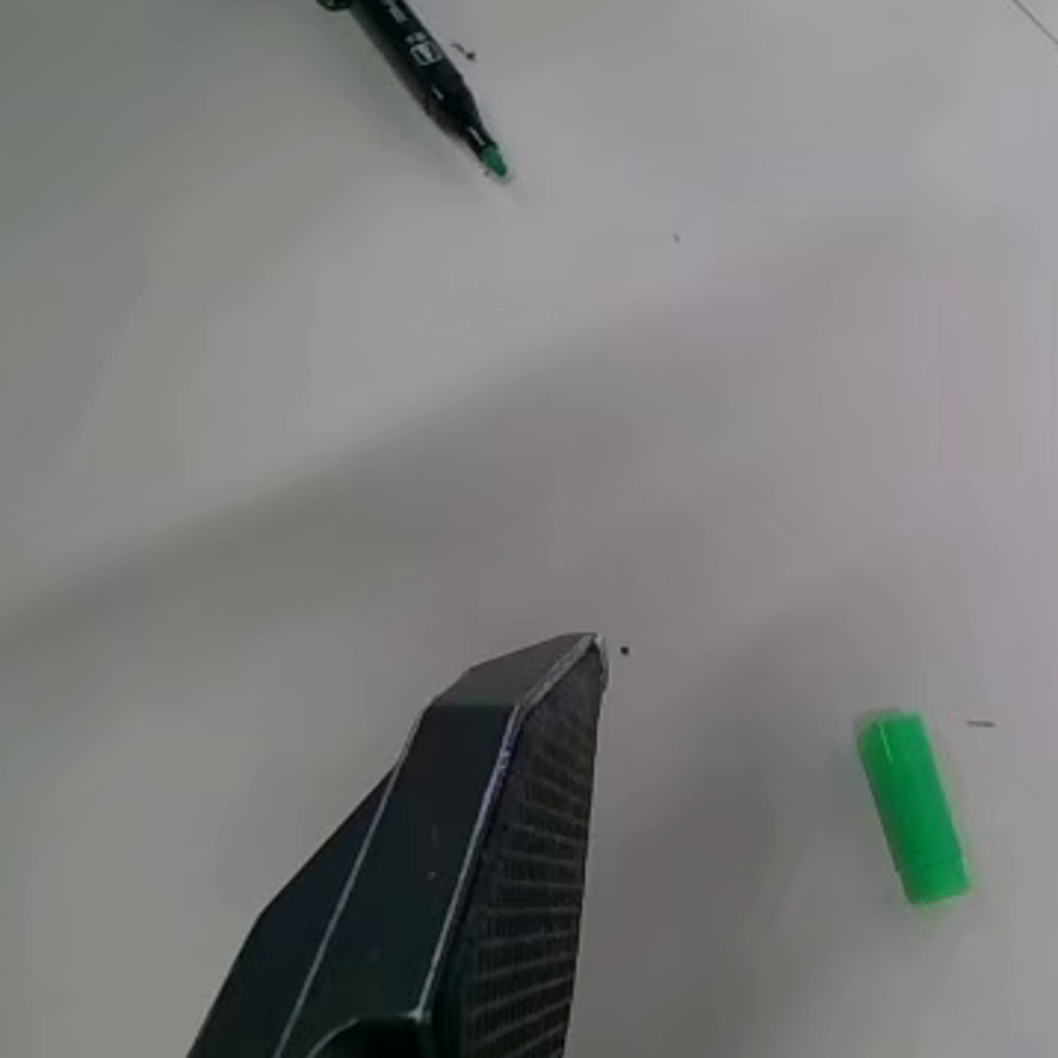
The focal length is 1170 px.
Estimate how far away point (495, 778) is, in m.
0.071
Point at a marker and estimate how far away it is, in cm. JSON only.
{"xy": [424, 63], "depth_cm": 23.9}
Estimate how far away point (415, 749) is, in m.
0.074
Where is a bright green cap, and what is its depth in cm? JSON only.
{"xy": [896, 746], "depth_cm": 19.9}
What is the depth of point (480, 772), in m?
0.071
